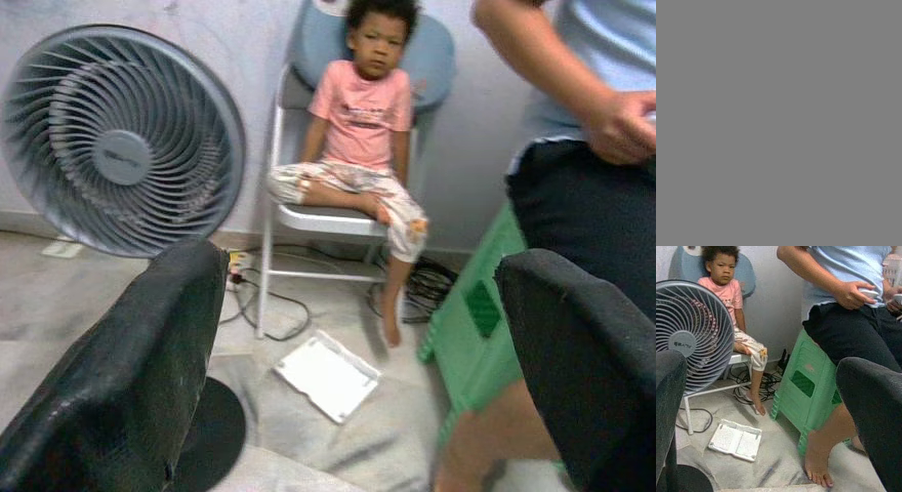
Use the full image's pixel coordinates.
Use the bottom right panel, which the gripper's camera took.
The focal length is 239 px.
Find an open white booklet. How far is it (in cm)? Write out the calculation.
Location: (735, 439)
Opposite edges: (714, 432), (758, 447)
Size in pixels = √((758 - 714)² + (447 - 432)²) = 46 px
Real size ≈ 22.4 cm
Depth = focal length · real size / size in pixels = 239 · 22.4 / 46 = 116.4 cm
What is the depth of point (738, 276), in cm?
131.1
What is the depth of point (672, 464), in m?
0.791
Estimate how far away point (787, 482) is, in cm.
100.5
